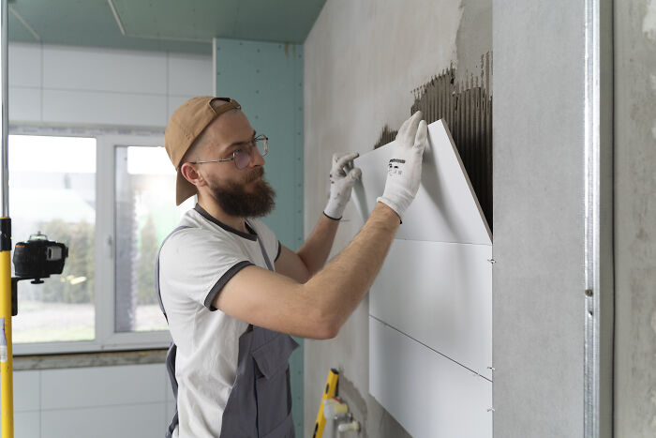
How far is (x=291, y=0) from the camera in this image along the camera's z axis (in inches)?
81.7

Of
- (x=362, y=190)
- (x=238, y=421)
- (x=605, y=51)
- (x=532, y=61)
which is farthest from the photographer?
(x=362, y=190)

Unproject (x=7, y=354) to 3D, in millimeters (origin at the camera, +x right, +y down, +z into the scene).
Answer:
(-1080, 454, 1544)

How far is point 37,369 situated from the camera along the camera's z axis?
2969mm

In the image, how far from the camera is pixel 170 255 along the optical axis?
43.1 inches

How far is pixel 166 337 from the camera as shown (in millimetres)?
3328

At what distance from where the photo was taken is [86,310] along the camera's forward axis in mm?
3230

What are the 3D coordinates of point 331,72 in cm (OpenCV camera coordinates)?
(1, -65, 204)

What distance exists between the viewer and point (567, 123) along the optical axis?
61 centimetres

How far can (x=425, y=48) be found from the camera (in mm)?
1153

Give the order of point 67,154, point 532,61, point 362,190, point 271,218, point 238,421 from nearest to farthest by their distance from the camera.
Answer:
point 532,61 → point 238,421 → point 362,190 → point 271,218 → point 67,154

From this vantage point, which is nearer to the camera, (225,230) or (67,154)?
(225,230)

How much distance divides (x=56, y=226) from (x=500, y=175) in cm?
321

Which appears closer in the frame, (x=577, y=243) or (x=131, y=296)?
(x=577, y=243)

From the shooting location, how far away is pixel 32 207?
10.2 ft

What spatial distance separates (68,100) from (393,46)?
258cm

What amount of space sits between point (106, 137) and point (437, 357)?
2.92 meters

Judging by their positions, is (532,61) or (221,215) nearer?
(532,61)

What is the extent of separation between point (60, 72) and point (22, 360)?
192cm

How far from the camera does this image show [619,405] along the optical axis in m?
0.55

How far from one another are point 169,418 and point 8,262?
6.52 feet

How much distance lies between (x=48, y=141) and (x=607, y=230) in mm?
3482

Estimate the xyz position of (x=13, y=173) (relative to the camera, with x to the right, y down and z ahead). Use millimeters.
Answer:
(-2103, -301, 3070)
